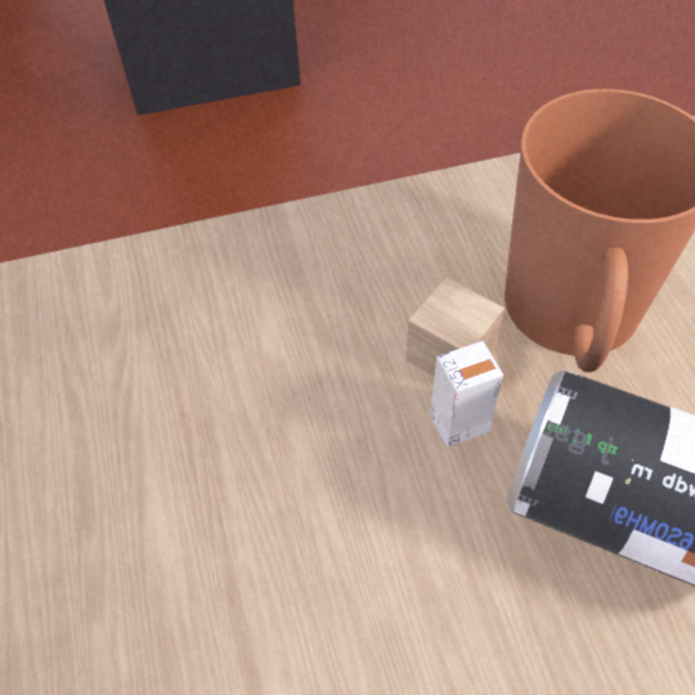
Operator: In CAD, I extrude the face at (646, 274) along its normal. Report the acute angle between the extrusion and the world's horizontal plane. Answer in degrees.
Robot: 4 degrees
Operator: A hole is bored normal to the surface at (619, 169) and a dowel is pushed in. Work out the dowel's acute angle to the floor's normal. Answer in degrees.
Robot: 86 degrees
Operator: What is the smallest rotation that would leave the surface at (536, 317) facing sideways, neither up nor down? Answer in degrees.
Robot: 4 degrees
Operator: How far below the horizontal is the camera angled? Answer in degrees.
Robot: 54 degrees
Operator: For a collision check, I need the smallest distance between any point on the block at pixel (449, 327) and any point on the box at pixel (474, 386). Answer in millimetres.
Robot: 6 mm
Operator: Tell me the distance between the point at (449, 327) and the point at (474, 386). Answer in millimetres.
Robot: 53 mm
